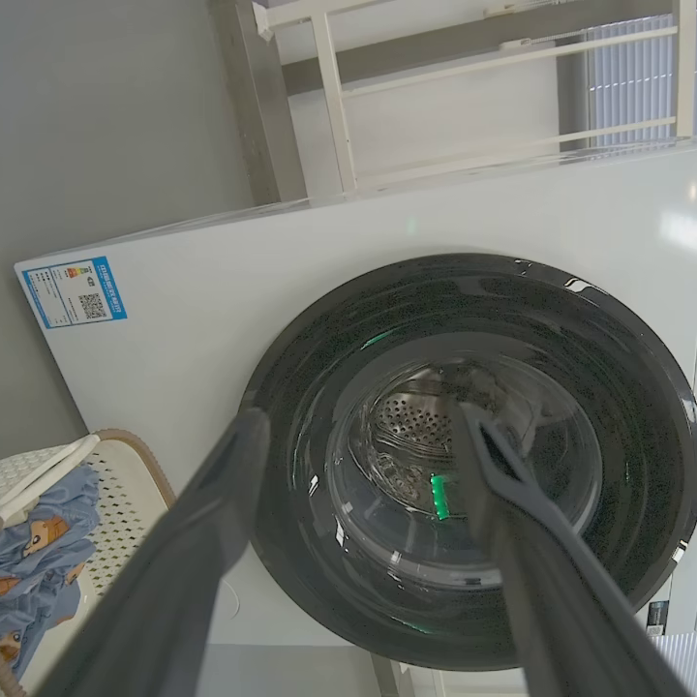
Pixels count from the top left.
the blue sticker z-depth (inches) = 19
